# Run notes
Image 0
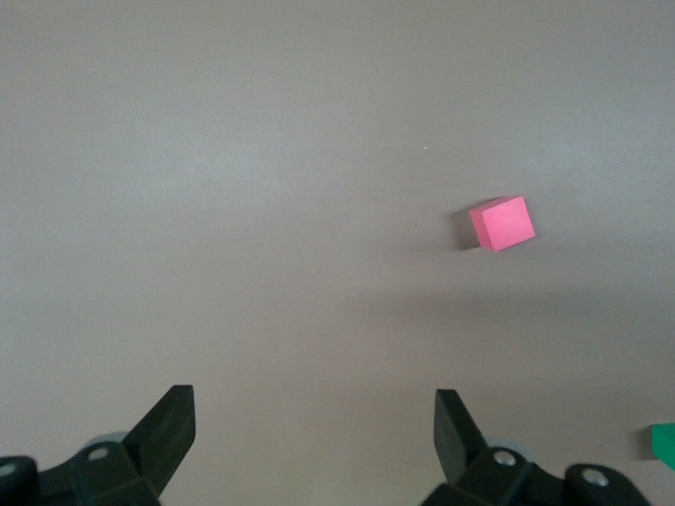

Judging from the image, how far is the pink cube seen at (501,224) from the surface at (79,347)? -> 26.9 inches.
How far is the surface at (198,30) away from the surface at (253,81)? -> 4.2 inches.
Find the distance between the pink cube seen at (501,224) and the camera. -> 21.9 inches.
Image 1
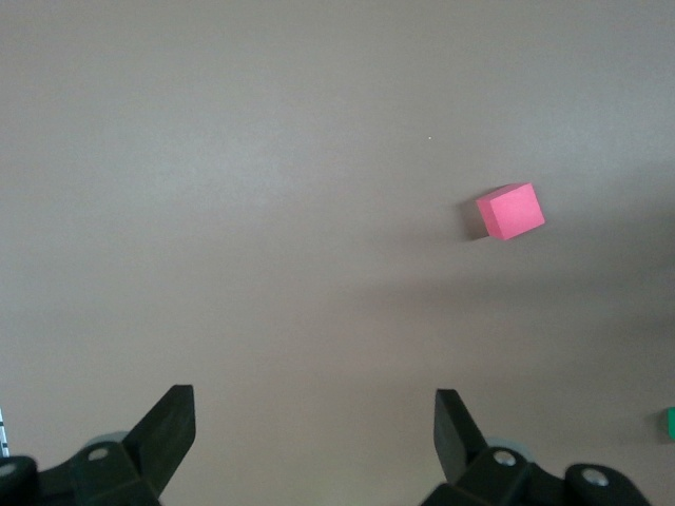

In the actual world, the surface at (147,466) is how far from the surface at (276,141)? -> 21.1 inches.
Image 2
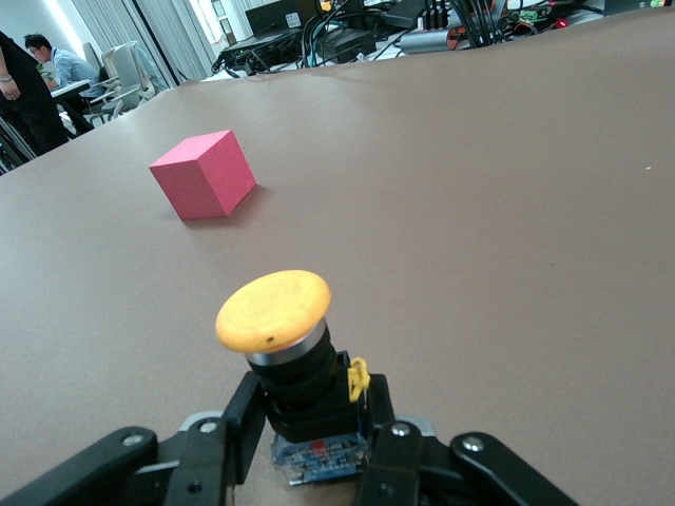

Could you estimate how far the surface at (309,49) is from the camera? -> 33.4 inches.
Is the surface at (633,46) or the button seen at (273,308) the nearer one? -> The button seen at (273,308).
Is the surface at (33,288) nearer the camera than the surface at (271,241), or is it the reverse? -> The surface at (271,241).
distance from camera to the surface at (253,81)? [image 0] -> 23.5 inches.
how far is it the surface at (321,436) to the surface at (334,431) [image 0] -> 1.0 inches.
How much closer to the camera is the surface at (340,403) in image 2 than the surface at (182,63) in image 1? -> 17.9 inches.
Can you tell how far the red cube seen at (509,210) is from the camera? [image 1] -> 21.6 inches.
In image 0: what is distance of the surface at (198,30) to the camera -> 23.2 inches.
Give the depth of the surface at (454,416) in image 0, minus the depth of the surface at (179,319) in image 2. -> -5.6 inches.
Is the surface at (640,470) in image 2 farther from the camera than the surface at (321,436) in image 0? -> No.
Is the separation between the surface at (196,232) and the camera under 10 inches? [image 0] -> No.
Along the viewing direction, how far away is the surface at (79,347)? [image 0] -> 26.1 inches.
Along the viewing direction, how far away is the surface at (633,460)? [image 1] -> 26.1 inches.
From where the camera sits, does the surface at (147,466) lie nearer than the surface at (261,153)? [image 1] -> Yes.
